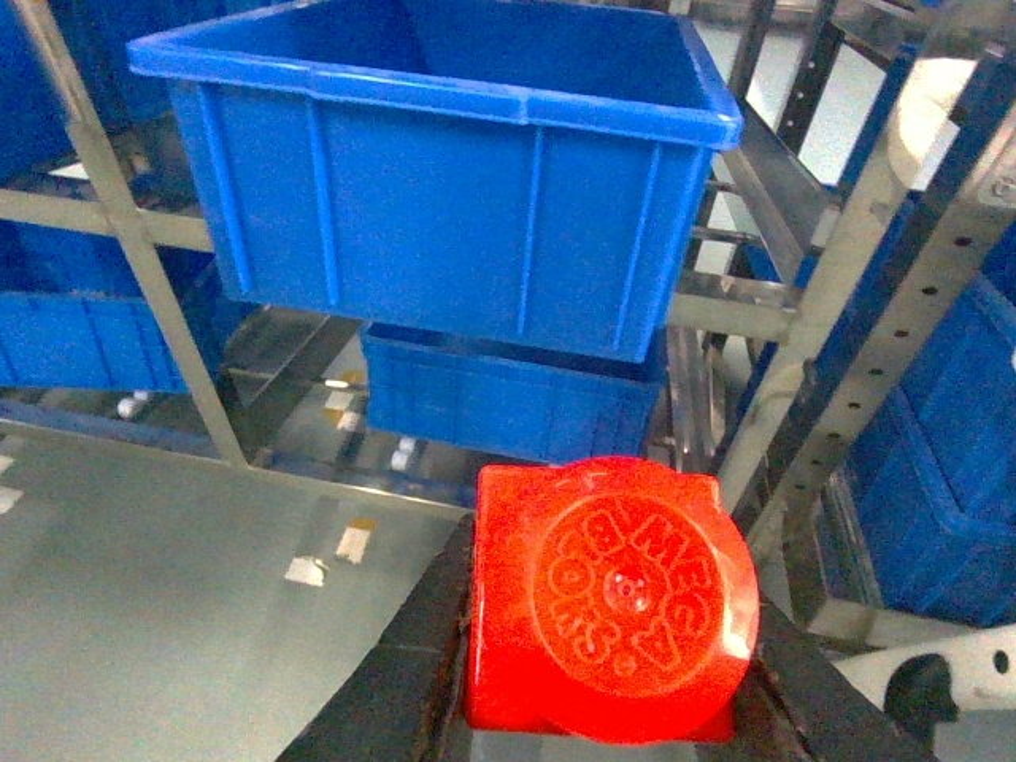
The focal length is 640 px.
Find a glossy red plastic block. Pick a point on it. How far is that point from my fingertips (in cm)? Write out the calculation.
Where the fingertips would meet: pixel (579, 537), depth ~ 10.1 cm
Glossy red plastic block: pixel (615, 586), depth ~ 7.1 cm
Ahead = object depth - fingertip depth = 7.1 - 10.1 = -3.0 cm
Right of the fingertips ~ 0.1 cm
Down from the fingertips ~ -0.1 cm
Total distance = sqrt(ahead**2 + right**2 + down**2) = sqrt((-3.0)**2 + 0.1**2 + (-0.1)**2) = 3.0 cm
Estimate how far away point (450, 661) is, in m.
0.067
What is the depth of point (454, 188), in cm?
38.4
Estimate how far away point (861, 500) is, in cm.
83.7
